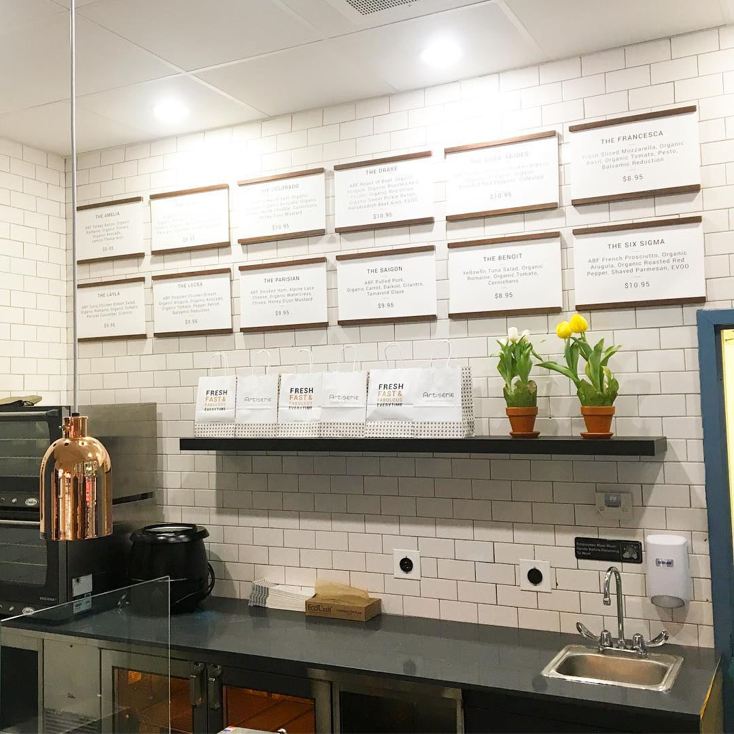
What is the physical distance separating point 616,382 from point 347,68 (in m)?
1.57

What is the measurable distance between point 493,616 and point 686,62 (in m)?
2.16

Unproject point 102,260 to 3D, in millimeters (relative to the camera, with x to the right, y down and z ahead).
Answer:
(-1326, -534, 3979)

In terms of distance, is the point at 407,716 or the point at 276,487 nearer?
the point at 407,716

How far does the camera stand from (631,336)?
2.87 meters

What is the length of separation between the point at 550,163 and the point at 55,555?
2.48 m

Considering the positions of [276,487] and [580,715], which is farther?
[276,487]

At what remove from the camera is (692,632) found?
2734mm

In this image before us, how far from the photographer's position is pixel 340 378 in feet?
10.3

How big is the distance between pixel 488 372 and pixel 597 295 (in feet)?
1.66

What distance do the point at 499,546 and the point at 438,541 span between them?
25 cm

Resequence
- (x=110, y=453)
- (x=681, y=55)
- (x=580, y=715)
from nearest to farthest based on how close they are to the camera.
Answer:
1. (x=580, y=715)
2. (x=681, y=55)
3. (x=110, y=453)

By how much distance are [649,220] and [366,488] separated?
5.01 ft

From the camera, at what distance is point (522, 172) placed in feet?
10.0

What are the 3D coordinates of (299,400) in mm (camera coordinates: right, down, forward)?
(-277, 138, 3240)

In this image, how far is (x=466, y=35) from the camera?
280 centimetres

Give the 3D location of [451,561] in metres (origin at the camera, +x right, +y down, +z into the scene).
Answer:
(0.34, 0.77, 3.14)

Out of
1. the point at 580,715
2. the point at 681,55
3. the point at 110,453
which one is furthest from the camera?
the point at 110,453

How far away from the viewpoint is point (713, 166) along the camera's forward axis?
276 cm

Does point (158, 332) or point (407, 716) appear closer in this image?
point (407, 716)

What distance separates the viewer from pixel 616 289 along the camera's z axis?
9.47ft

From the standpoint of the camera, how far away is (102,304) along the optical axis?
3.97m

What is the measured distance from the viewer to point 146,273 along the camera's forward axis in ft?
12.7
